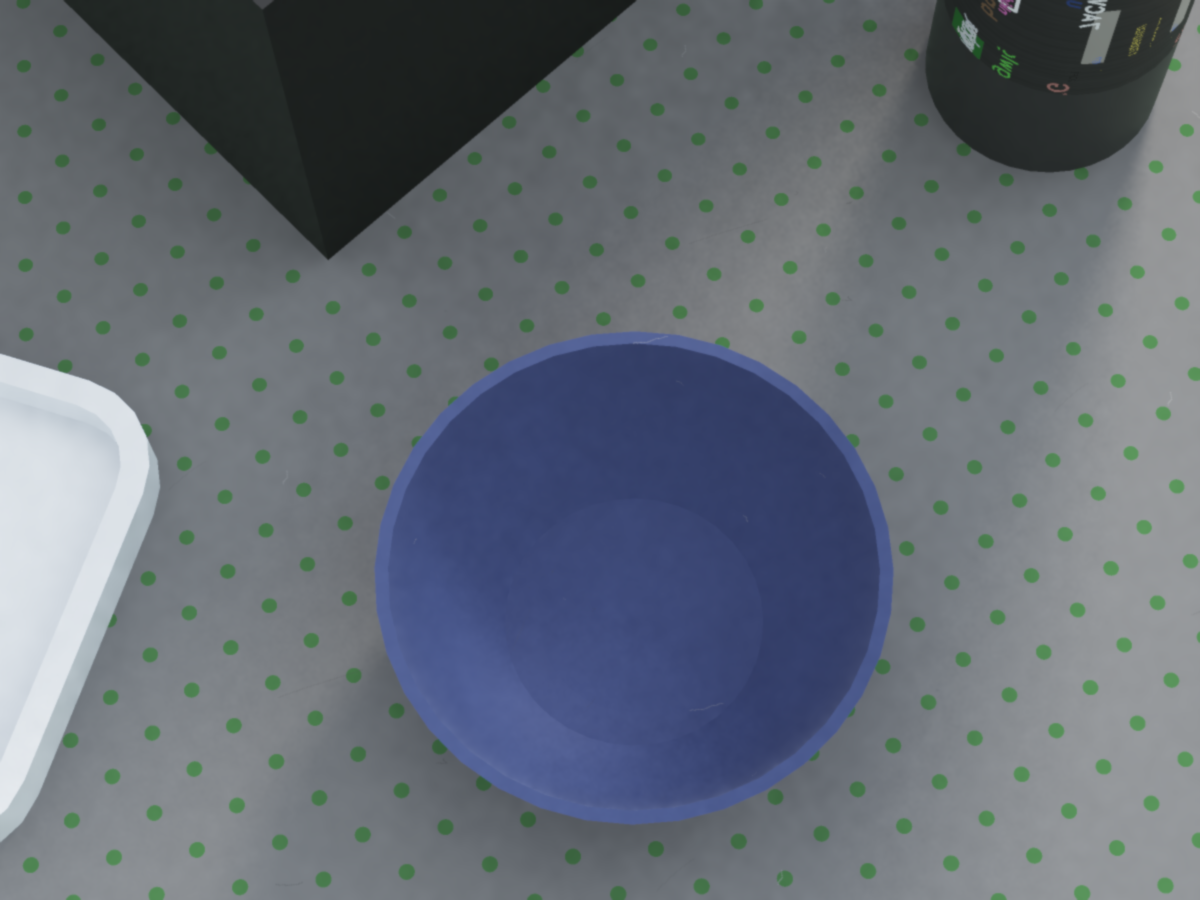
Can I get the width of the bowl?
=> 11.4 cm
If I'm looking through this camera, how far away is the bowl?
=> 60.3 cm
